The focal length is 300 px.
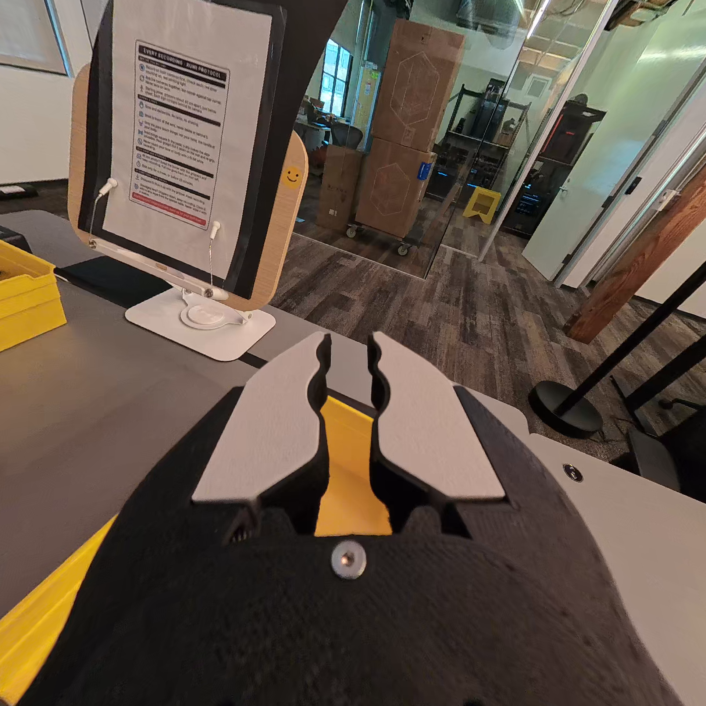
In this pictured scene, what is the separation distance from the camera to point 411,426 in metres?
0.081

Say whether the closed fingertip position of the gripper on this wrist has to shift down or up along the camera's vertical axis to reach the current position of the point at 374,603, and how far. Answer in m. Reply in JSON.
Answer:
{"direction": "down", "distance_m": 0.045}

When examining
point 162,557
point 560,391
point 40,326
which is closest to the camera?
point 162,557

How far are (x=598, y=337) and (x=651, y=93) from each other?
246.5 cm

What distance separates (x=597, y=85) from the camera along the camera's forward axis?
12.461 feet

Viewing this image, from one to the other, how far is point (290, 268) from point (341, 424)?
2.181 metres

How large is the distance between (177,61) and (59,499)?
0.501 metres

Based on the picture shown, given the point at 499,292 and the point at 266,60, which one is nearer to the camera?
the point at 266,60

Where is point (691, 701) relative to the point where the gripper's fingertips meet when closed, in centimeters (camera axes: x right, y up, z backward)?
(37.3, -39.0, -18.0)

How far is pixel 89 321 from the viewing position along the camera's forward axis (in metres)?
0.497

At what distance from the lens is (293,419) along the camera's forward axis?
0.273 feet

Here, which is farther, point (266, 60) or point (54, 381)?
point (54, 381)

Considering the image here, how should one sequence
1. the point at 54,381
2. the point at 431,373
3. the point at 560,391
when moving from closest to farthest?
the point at 431,373 → the point at 54,381 → the point at 560,391

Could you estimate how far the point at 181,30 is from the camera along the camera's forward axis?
13.11 inches

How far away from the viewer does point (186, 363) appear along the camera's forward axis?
47.7 centimetres

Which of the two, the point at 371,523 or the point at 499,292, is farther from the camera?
the point at 499,292

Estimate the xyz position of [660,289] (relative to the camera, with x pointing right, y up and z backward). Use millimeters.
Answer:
(3849, 798, -3706)

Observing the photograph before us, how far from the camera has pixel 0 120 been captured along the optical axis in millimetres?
2093

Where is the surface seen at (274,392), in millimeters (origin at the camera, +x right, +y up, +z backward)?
(-25, -12, -93)

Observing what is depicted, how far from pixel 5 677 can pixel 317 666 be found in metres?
0.304

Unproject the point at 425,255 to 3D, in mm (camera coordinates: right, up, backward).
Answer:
(815, 1105, -3340)

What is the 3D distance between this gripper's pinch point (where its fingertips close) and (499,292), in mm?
3286

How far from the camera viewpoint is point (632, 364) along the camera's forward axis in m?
2.450

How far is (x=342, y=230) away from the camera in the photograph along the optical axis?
328.3 cm

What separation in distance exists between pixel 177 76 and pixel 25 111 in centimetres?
323.1

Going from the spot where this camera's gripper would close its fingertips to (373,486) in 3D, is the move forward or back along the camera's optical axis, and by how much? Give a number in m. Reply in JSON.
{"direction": "back", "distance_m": 0.067}

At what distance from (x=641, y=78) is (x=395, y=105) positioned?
9.158 feet
